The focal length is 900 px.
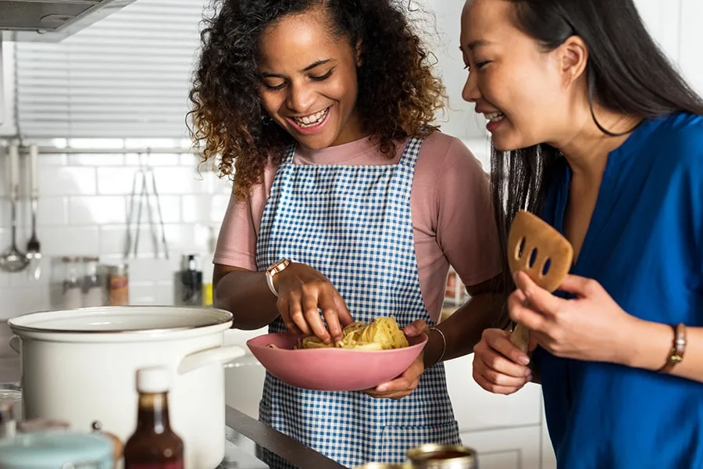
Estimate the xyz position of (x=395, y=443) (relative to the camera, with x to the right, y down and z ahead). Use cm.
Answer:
(9, 40, 173)

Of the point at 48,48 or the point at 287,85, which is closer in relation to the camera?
the point at 287,85

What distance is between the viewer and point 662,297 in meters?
1.22

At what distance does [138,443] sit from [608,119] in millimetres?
860

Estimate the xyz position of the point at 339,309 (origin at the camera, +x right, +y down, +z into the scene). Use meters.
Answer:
(-0.02, 0.13, 1.55)

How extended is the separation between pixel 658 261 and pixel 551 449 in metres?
2.21

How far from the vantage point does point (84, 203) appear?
3416 millimetres

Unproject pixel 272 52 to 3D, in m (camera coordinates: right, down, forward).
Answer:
(-0.14, -0.34, 1.66)

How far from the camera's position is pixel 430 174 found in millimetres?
1741

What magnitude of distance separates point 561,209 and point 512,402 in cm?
185

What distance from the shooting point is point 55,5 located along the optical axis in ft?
6.50

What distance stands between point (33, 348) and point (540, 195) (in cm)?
86

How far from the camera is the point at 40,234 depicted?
337 centimetres

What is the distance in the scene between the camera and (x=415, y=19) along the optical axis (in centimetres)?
198

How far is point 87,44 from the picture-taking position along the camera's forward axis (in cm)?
330

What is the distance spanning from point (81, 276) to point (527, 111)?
8.11ft

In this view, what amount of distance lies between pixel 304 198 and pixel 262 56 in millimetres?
303

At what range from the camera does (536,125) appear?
131cm

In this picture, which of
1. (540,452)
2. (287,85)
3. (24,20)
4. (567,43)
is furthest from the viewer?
(540,452)

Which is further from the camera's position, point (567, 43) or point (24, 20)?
point (24, 20)

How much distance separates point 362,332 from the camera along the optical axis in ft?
5.03

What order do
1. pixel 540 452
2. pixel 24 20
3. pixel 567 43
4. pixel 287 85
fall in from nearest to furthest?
pixel 567 43, pixel 287 85, pixel 24 20, pixel 540 452
